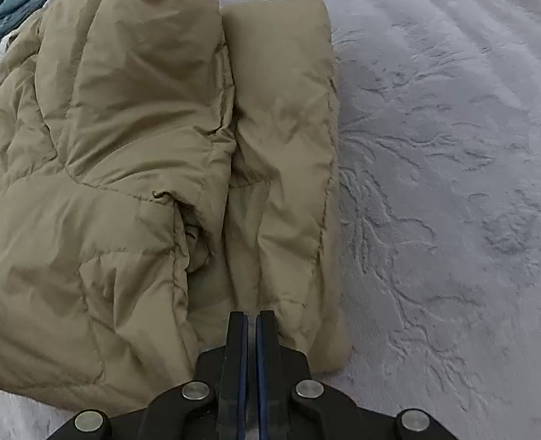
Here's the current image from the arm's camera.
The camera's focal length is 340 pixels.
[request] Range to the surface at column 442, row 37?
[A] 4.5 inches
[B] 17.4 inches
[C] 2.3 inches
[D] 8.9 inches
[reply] D
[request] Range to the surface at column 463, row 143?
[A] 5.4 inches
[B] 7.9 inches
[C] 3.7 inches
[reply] B
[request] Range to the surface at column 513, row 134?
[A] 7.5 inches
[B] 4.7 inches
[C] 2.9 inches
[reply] A
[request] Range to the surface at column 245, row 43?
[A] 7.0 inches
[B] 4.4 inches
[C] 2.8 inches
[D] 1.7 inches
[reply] A
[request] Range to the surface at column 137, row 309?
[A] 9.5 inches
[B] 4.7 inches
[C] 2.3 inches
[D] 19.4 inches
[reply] B
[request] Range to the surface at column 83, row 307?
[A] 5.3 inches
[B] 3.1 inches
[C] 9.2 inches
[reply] A
